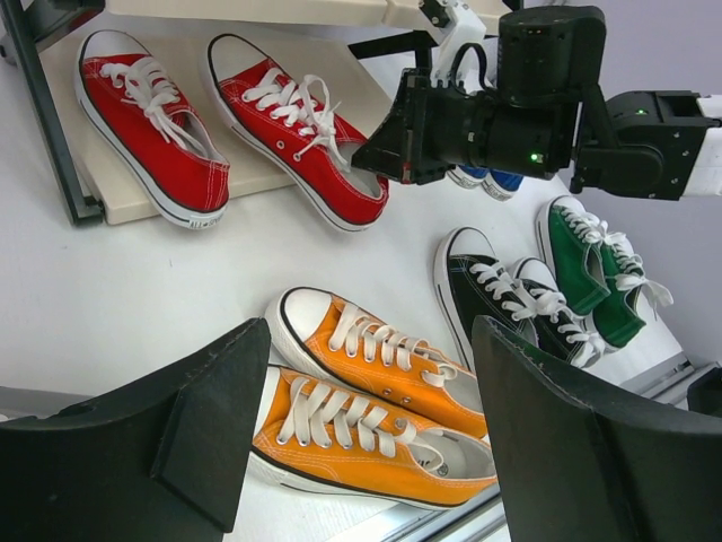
<question>To pan the camera from the orange shoe at (327, 439) toward the red shoe at (129, 98), which way should it turn, right or left?</question>
<answer>Left.</answer>
<question>If sunlight bounced off a mirror at the orange shoe at (327, 439) and landed on the red shoe at (129, 98), which way in the frame would the reflected light travel, left or right?</question>
<answer>Left.</answer>
